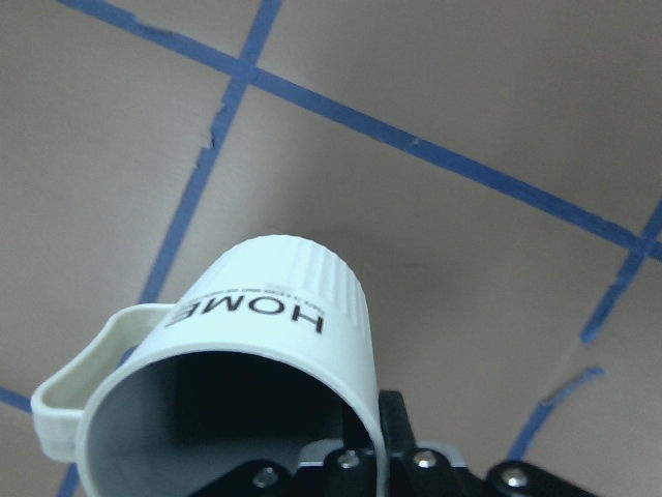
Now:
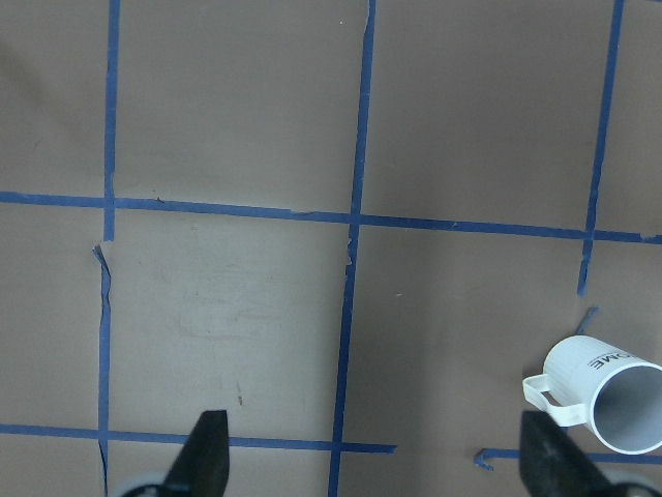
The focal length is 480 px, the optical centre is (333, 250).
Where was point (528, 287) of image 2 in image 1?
[501, 296]
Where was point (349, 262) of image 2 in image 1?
[208, 144]
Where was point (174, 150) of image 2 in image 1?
out of view
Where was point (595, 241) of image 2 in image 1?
[649, 260]
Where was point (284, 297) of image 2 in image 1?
[85, 168]
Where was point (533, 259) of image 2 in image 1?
[528, 252]
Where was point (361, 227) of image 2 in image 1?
[250, 89]
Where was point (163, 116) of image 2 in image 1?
out of view
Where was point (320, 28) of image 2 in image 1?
out of view
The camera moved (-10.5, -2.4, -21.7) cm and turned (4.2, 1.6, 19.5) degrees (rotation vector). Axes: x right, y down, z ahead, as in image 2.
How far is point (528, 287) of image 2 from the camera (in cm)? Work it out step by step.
Match in image 1: (501, 296)
Lens distortion: small
Without the rotation = (501, 296) rotated by (-4.2, -1.6, -19.5) degrees = (499, 274)
Disparity in x = 499 - 528 = -29 px
Pixels from centre = 499 - 333 = 166 px
Depth = (focal length × move right - pixels from centre × move ahead) / disparity = (480 × (-10.5) - 166 × (-21.7)) / (-29) = (-5040 - (-3602.2)) / (-29) = -1437.8 / (-29) = 49.6 cm
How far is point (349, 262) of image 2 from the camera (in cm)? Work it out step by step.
Match in image 1: (208, 144)
Lens distortion: small
Without the rotation = (208, 144) rotated by (-4.2, -1.6, -19.5) degrees = (173, 229)
Disparity in x = 173 - 349 = -176 px
Pixels from centre = 173 - 333 = -160 px
Depth = (focal length × move right - pixels from centre × move ahead) / disparity = (480 × (-10.5) - (-160) × (-21.7)) / (-176) = (-5040 - 3472) / (-176) = -8512 / (-176) = 48.4 cm
